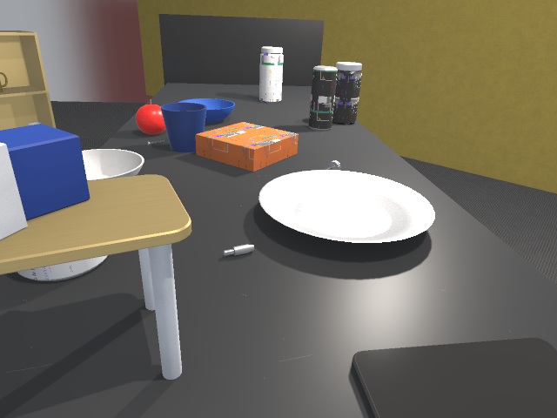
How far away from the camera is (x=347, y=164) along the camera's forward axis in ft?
2.26

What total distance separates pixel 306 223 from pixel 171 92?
956 mm

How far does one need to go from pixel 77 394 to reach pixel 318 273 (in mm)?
222

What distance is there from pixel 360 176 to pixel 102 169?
386 mm

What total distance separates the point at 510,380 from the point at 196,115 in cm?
57.9

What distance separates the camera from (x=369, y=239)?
43.5 cm

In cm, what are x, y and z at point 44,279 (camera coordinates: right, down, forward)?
(-20.9, 6.3, 34.8)

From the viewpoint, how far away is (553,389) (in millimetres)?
263

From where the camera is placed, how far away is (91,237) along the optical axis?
20.7 centimetres

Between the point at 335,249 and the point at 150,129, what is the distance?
0.51 m

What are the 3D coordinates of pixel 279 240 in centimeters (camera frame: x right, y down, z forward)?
(0.1, 3.5, 43.9)

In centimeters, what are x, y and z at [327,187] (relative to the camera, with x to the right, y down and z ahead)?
(7.0, -3.0, 56.2)

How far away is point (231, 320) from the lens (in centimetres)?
31.9

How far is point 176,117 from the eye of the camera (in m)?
0.67

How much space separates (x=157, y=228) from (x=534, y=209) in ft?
9.18

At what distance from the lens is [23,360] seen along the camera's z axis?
273mm

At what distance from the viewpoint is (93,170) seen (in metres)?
0.58

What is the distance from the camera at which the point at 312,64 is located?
1.47 m
